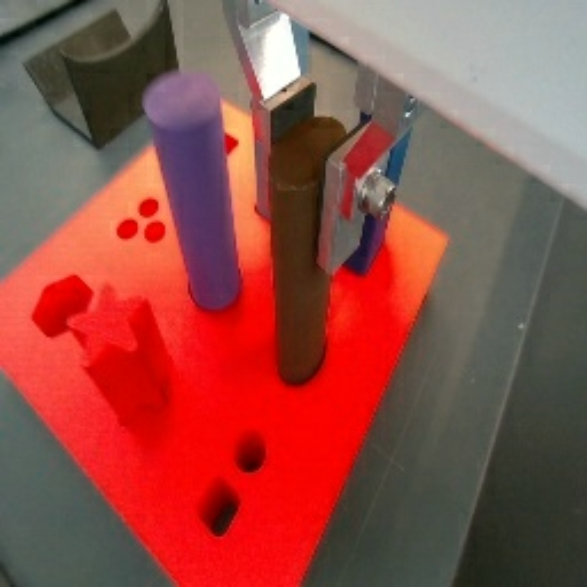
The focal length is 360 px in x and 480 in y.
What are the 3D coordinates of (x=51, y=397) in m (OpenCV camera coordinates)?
(-0.130, 0.042, 0.196)

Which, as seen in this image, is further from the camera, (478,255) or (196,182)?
(478,255)

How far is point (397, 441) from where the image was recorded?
0.782 feet

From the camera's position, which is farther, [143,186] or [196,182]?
[143,186]

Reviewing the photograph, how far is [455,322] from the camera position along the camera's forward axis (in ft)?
0.92

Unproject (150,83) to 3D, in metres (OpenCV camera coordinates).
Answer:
(-0.151, -0.176, 0.394)

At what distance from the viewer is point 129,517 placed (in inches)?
6.71

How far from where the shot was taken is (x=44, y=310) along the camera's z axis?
229 millimetres

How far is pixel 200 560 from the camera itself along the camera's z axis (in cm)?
16.3

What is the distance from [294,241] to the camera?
5.27 inches

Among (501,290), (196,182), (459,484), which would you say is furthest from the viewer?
(501,290)

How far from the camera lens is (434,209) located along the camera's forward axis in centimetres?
33.8

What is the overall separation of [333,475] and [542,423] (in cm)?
12.9

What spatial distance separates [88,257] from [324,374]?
0.551 ft

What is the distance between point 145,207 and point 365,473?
0.688 feet

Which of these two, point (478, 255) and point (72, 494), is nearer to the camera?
point (72, 494)

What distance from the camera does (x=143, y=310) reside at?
6.64 inches

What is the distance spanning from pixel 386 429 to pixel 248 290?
0.12 meters

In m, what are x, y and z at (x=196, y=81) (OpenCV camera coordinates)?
(-0.040, -0.071, 0.158)

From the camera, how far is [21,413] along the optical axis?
243 millimetres

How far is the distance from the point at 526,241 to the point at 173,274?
30.4 centimetres

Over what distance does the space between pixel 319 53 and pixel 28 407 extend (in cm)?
42.7

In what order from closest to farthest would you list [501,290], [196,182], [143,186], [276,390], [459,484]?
[196,182]
[276,390]
[459,484]
[143,186]
[501,290]
